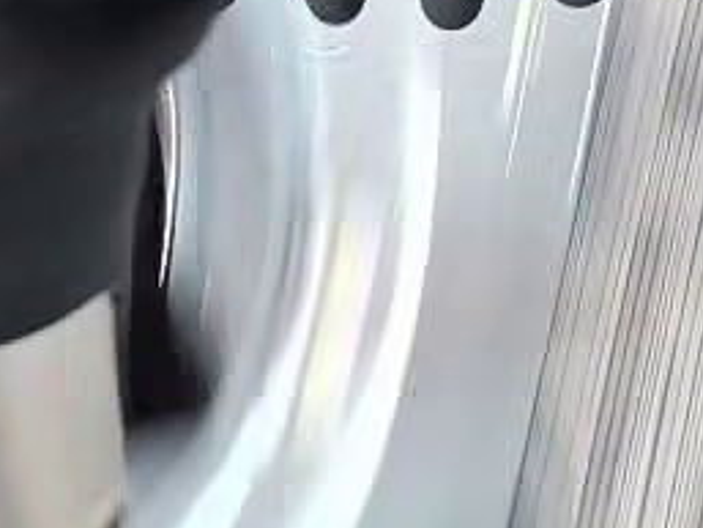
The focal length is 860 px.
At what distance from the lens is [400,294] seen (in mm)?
440

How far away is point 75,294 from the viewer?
6.7 cm

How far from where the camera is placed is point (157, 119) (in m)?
0.377

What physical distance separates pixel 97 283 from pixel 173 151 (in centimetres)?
32.5

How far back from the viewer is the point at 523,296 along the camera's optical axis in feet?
1.712

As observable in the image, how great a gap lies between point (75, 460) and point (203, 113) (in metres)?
0.321

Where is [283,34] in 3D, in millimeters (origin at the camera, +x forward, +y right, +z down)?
(360, -29, -97)

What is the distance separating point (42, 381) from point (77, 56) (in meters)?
0.027

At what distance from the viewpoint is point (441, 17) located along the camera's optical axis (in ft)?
0.613

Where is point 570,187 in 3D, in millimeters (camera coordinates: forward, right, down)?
(548, 140, -49)

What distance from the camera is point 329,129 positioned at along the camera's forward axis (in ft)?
1.274

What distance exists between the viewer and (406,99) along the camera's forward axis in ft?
1.365

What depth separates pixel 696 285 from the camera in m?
0.565

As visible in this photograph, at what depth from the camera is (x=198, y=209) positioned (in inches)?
15.56

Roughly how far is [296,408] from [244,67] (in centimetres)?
16.0

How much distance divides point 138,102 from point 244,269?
0.349 m

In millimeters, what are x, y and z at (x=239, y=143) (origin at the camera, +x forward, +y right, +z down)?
(389, -51, -55)
